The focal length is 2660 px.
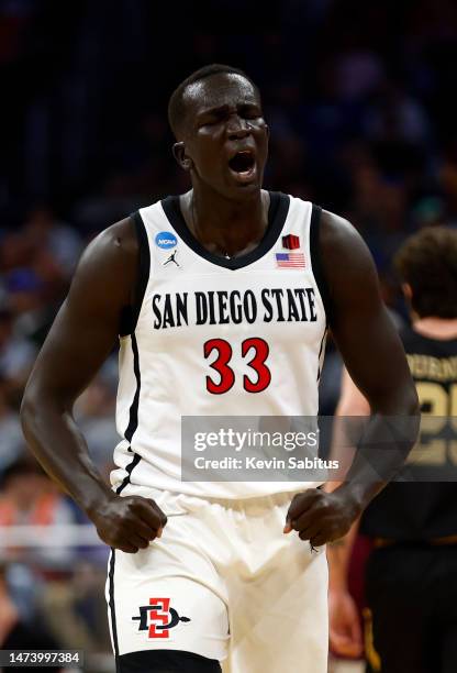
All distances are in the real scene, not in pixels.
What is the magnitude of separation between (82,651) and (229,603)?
4.19 m

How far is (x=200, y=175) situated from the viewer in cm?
786

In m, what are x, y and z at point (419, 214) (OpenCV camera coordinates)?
(1.43, -0.91, 19.94)

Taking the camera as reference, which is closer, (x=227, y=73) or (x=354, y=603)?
(x=227, y=73)

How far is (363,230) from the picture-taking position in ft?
64.9

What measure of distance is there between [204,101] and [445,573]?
7.56ft

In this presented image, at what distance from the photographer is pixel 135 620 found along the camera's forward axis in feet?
23.0

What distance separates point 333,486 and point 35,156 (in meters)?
14.3

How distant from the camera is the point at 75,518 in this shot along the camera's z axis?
15.3 meters

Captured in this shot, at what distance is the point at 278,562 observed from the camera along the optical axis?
7.38m

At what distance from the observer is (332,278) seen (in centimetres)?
770

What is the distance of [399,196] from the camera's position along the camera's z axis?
66.7 feet

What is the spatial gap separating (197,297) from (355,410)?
7.82ft

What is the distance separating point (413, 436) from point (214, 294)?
72 centimetres

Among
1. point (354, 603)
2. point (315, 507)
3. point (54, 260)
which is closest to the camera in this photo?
point (315, 507)

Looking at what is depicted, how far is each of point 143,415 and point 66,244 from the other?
13965 millimetres

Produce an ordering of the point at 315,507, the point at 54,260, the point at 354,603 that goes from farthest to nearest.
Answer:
the point at 54,260, the point at 354,603, the point at 315,507

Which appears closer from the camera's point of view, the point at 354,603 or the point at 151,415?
the point at 151,415

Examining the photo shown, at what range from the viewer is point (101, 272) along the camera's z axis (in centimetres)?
754

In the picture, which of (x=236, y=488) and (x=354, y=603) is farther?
(x=354, y=603)

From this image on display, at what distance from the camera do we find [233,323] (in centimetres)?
751

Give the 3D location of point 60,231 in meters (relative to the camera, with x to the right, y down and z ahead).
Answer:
(-1.37, -0.86, 21.69)

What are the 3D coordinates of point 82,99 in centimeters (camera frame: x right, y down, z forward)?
(-129, -210, 2362)
